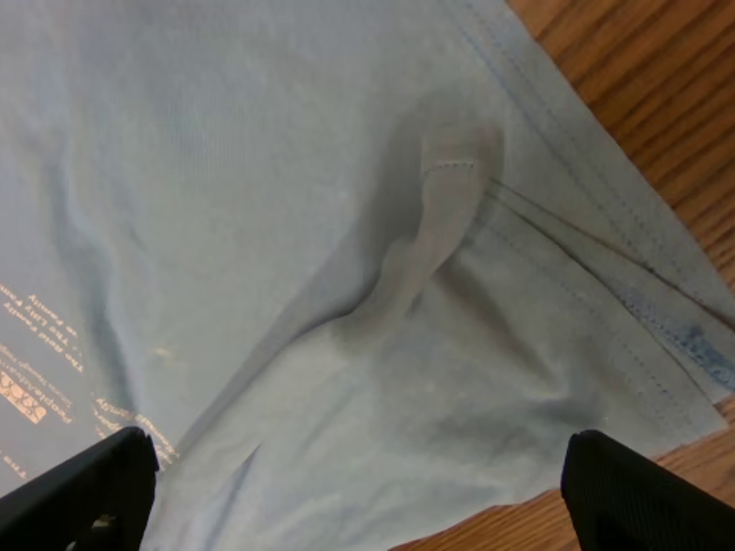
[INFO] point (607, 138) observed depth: 15.5 centimeters
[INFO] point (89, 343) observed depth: 25.0 centimeters
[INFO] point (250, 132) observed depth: 18.5 centimeters
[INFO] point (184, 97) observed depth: 18.7 centimeters
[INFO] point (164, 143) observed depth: 19.7 centimeters
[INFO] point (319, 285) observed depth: 20.2 centimeters
